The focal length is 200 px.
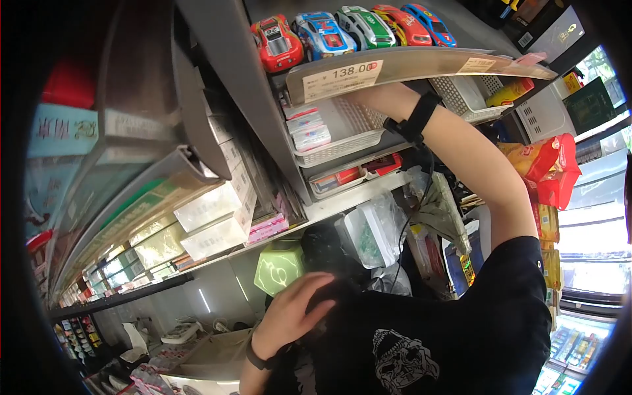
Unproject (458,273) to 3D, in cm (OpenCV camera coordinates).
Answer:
(46.7, 27.7, 61.3)

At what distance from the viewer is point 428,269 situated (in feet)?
3.291

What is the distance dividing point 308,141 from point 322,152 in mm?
45

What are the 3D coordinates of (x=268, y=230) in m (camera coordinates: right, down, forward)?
(-0.078, 0.038, 0.237)

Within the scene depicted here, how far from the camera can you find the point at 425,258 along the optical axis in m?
1.005

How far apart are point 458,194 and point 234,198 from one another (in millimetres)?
563

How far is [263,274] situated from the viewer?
0.925 m

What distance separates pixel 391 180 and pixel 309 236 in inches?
25.36

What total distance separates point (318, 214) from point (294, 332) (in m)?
0.432

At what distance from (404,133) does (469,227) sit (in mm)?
572

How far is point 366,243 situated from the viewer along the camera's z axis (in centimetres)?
65.5

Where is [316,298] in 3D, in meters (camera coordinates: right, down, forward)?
(-0.120, 0.705, 1.315)

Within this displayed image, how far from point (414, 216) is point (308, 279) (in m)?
0.580

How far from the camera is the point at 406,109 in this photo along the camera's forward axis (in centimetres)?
21.1

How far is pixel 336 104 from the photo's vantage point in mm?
374

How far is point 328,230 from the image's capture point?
115.3 cm

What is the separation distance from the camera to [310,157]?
1.049 feet

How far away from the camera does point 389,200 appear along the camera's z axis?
24.65 inches
